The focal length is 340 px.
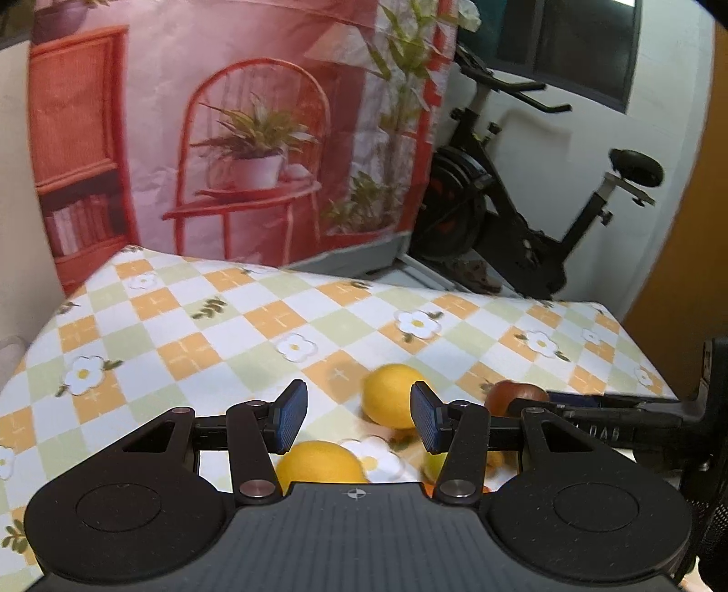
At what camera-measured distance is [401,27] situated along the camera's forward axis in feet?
2.529

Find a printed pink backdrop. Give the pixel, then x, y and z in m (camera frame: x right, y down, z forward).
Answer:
(228, 137), at (-0.297, -0.393, 0.676)

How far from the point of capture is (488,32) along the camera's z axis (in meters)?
1.224

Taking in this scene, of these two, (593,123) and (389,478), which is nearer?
(389,478)

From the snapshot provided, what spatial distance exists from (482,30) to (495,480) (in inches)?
75.00

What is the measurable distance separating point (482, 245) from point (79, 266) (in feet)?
4.473

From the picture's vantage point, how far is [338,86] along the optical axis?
78.7 centimetres

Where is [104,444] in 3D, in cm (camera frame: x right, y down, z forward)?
(-22.1, 12.0, 22.0)

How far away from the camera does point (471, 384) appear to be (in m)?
0.351

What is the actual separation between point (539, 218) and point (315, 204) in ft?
3.208

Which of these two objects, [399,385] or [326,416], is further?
[326,416]

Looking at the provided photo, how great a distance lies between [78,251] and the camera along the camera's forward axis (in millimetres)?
539

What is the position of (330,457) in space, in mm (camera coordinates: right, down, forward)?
(-17, 99, 209)

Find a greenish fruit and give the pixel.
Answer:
(435, 462)

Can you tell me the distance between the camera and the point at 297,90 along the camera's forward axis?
719mm

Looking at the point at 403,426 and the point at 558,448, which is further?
the point at 403,426

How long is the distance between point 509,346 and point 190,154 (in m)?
0.726

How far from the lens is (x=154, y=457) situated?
63 millimetres

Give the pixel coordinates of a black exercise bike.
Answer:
[520,222]

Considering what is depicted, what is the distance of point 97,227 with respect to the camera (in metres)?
0.551
